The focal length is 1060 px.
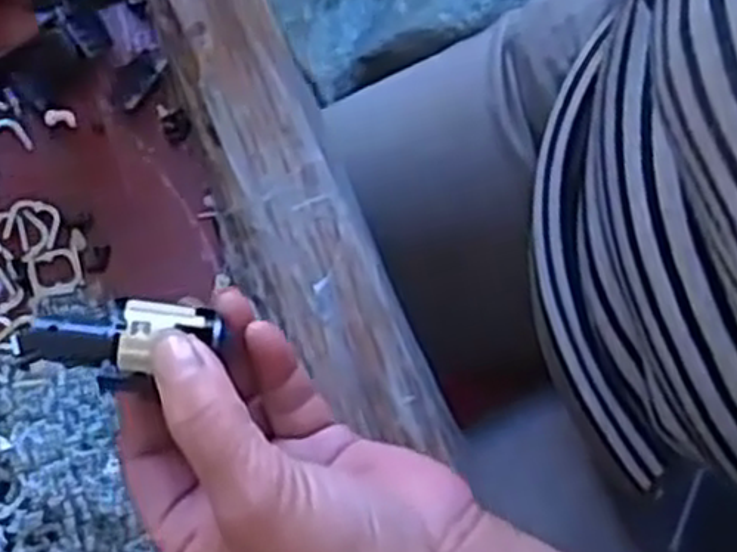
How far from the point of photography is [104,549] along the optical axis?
357 mm

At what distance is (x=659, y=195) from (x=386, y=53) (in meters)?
0.315

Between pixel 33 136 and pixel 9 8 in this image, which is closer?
pixel 9 8

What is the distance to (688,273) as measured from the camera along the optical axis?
353 mm

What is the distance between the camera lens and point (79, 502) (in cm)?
35.0

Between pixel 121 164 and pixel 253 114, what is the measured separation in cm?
5.5

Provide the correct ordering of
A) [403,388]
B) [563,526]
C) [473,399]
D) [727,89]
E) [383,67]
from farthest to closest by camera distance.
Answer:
[383,67] → [473,399] → [563,526] → [403,388] → [727,89]

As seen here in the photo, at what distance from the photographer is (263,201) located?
1.258ft

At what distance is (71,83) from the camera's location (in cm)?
40.2

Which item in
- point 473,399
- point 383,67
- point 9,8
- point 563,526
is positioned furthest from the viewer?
point 383,67

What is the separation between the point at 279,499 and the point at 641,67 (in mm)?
212

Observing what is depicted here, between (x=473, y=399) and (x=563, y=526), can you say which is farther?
(x=473, y=399)

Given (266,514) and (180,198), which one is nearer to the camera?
(266,514)

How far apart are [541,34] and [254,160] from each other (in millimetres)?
183

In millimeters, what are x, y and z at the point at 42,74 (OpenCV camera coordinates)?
(-125, -77, 401)

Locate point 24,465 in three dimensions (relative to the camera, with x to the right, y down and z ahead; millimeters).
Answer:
(-116, 64, 352)

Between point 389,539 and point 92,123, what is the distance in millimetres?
218

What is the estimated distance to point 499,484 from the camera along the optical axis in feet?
1.672

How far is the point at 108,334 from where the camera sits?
0.285 meters

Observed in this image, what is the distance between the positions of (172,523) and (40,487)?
0.084m

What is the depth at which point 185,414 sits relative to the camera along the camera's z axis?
26.3cm

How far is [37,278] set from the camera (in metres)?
0.383

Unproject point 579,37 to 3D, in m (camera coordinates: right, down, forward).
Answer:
(0.096, -0.109, 0.490)
